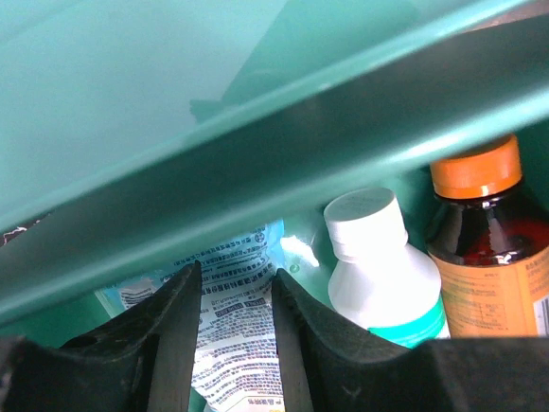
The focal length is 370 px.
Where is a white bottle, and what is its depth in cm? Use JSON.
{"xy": [383, 275], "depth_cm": 14.2}
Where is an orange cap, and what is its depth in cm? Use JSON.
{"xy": [478, 172], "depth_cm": 13.0}
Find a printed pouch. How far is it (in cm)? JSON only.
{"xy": [237, 331], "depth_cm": 16.2}
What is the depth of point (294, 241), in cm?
17.5
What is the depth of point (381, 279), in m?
0.143
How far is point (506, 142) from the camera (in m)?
0.127
